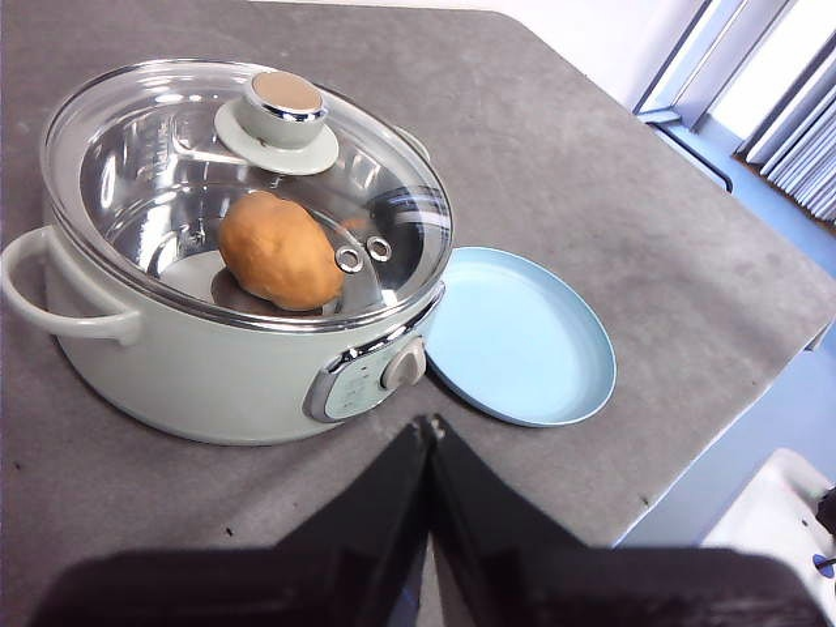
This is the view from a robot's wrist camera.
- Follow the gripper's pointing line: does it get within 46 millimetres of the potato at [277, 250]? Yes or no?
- No
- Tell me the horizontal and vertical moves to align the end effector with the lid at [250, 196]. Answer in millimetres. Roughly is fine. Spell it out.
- Left: one hundred twenty-two millimetres; up: five millimetres
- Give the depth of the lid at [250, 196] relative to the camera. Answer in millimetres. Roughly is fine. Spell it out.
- Four hundred eight millimetres
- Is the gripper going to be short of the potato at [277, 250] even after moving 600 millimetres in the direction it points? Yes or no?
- No
